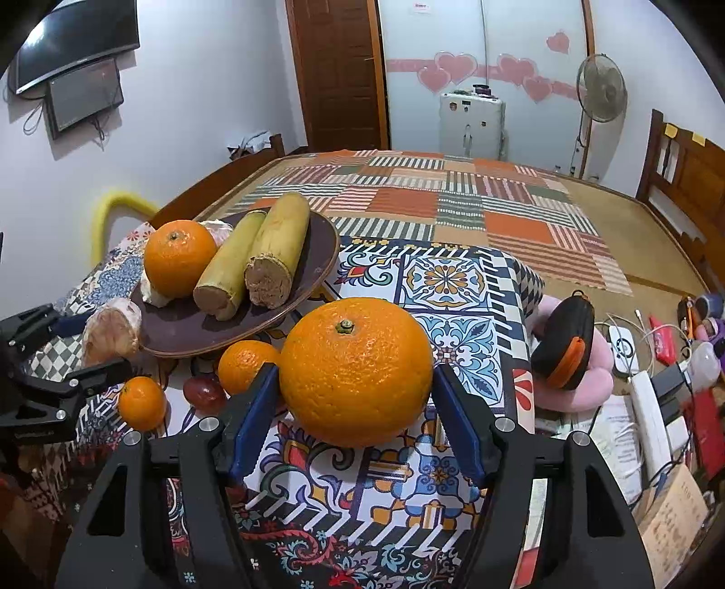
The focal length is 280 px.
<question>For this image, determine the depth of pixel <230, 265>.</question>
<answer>around 171 millimetres</answer>
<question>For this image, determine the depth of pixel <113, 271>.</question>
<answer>around 293 millimetres</answer>
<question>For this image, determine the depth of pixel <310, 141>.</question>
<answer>around 2537 millimetres</answer>
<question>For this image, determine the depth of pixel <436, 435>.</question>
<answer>around 119 millimetres</answer>
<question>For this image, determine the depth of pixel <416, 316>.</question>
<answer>around 177 millimetres</answer>
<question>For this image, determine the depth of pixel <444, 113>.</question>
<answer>around 1278 millimetres</answer>
